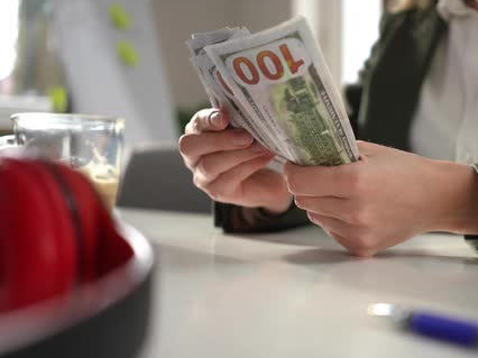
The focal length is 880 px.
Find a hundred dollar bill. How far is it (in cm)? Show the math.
Location: (287, 92)
Opposite edges: (241, 37), (347, 163)
Apparent size = sqrt((347 - 241)^2 + (163 - 37)^2) = 165 px
Physical size: about 10.8 cm
Depth = focal length * physical size / apparent size = 880 * 10.8 / 165 = 57.6 cm
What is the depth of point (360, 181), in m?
0.61
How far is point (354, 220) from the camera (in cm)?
62.2
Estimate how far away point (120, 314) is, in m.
0.40
